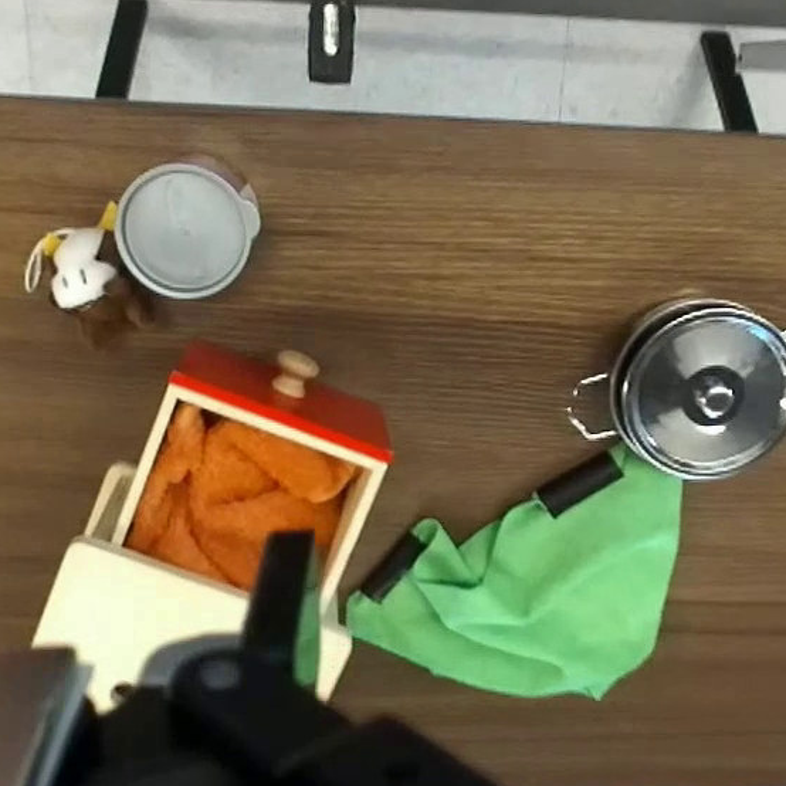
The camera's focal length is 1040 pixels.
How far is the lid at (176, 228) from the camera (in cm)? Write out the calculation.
True size ≈ 6.5 cm
Edges: (121, 210), (249, 253)
Size in the image = √((249 − 121)² + (253 − 210)²) = 135 px
Distance = focal length × true size / size in the image = 1040 × 6.5 / 135 = 50.1 cm
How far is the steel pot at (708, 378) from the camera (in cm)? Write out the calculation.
True size ≈ 9.9 cm
Edges: (661, 468), (728, 302)
Size in the image = √((728 − 661)² + (468 − 302)²) = 179 px
Distance = focal length × true size / size in the image = 1040 × 9.9 / 179 = 57.5 cm
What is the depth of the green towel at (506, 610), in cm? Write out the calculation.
True size ≈ 18.5 cm
Edges: (394, 652), (678, 546)
Size in the image = √((678 − 394)² + (652 − 546)²) = 303 px
Distance = focal length × true size / size in the image = 1040 × 18.5 / 303 = 63.5 cm
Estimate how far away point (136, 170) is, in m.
0.552
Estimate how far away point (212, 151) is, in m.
0.551
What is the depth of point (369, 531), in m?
0.639
